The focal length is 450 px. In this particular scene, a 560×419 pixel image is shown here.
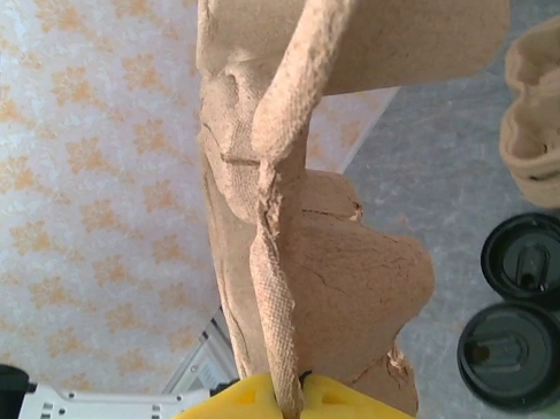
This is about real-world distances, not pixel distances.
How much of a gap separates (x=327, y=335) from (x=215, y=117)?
5.6cm

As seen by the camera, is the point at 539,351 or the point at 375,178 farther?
the point at 375,178

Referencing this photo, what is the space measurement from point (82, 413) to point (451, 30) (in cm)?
48.2

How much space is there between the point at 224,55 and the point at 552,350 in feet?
1.076

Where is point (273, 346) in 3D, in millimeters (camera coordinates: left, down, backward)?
(1, 23, -75)

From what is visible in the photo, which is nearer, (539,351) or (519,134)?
(539,351)

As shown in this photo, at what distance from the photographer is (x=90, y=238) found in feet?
2.278

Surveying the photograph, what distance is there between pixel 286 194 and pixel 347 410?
3.8cm

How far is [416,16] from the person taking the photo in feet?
0.259

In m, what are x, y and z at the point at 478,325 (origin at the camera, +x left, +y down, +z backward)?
(-0.166, 0.097, -0.363)

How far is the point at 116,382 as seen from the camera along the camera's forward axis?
2.611 feet

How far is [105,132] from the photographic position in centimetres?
65.7

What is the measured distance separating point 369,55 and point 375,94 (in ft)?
2.677

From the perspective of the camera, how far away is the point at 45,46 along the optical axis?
59.1cm

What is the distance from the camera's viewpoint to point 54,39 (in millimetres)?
593

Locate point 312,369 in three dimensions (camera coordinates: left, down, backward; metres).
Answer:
(-0.007, 0.034, -0.093)

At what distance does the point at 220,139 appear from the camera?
0.105 m

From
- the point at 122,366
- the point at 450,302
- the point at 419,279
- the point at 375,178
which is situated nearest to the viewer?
the point at 419,279

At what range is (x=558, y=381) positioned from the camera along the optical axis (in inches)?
12.35

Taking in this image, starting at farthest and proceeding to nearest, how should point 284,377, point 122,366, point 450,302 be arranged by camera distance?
point 122,366
point 450,302
point 284,377

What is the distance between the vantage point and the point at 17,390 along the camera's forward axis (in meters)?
0.438

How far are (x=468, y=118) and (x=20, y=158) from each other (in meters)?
0.622

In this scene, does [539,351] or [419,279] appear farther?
[539,351]
